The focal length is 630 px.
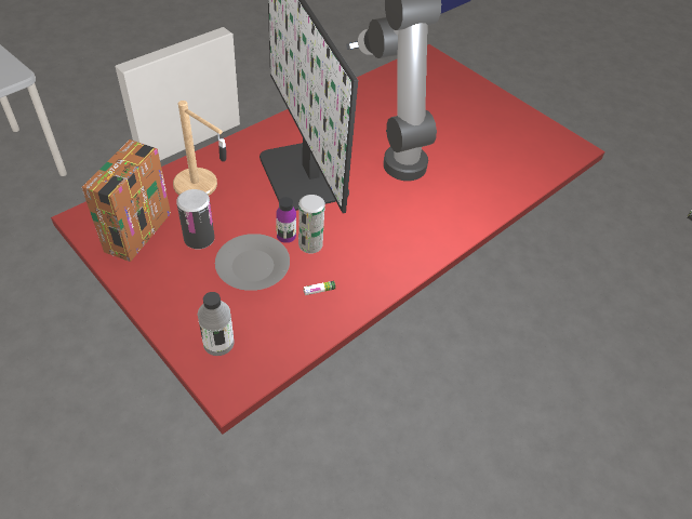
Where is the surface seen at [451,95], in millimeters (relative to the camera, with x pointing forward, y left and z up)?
(1803, -301, 469)

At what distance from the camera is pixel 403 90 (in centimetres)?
141.9

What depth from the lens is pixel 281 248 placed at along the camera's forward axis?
1364 mm

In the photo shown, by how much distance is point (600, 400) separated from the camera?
2.070 metres

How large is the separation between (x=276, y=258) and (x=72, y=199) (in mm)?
1497

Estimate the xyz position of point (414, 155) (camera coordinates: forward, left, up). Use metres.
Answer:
(1.520, -0.165, 0.252)

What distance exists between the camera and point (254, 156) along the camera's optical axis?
5.175ft

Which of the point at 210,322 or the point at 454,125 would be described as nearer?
the point at 210,322

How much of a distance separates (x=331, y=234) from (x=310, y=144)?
0.670ft

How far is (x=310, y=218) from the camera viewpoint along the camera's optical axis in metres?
1.294

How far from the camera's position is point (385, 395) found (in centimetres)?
203.3

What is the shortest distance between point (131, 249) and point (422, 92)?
721mm

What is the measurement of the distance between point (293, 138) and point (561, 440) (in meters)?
1.242

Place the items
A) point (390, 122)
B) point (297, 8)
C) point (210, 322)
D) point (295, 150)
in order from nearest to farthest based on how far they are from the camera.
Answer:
1. point (210, 322)
2. point (297, 8)
3. point (390, 122)
4. point (295, 150)

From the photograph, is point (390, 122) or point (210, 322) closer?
point (210, 322)

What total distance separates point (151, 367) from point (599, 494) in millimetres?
1433

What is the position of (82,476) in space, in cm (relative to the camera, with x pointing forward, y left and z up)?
(180.5, 74.9, -61.6)

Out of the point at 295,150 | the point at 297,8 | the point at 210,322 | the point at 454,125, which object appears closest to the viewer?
the point at 210,322

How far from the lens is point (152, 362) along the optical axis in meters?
2.056

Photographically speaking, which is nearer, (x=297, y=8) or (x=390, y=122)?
(x=297, y=8)

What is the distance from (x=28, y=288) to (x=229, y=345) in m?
1.353

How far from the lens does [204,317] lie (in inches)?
44.16

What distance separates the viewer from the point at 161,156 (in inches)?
105.19
